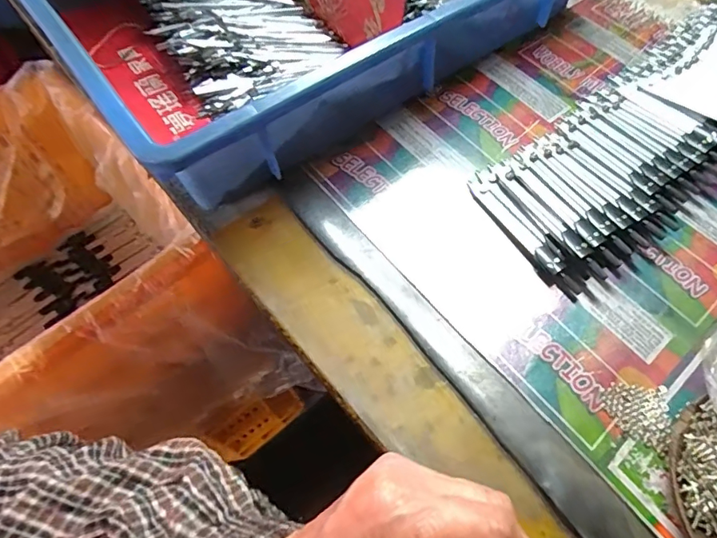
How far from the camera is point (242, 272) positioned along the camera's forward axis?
342mm

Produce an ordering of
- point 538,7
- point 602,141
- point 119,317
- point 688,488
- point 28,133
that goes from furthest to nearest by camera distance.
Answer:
point 28,133 > point 119,317 > point 538,7 > point 602,141 > point 688,488

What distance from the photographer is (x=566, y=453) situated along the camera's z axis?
26.4 centimetres

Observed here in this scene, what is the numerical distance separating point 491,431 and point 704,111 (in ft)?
1.01

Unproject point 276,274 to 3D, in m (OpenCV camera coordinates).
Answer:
(-0.051, 0.002, 0.340)

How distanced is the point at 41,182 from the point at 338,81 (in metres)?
0.58

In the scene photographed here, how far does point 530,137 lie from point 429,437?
24.8 cm

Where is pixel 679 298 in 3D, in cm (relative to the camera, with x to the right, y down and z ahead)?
(21.8, 2.1, 30.3)

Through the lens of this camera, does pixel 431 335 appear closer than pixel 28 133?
Yes

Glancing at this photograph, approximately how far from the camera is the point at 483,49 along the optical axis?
0.41 meters

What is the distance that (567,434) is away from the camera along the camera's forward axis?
270 mm

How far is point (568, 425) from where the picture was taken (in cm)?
27.2

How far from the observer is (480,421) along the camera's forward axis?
0.28 m

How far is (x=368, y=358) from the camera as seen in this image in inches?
12.00

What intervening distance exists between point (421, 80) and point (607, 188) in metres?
0.17

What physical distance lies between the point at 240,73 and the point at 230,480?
0.949 feet

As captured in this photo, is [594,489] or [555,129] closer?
[594,489]

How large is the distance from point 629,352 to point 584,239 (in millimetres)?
78

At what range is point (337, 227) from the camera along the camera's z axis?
0.35m

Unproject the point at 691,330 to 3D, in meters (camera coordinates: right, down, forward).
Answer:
(0.217, 0.041, 0.291)

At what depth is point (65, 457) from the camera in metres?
0.29

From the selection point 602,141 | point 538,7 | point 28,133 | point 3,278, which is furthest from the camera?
point 3,278

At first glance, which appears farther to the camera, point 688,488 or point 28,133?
point 28,133
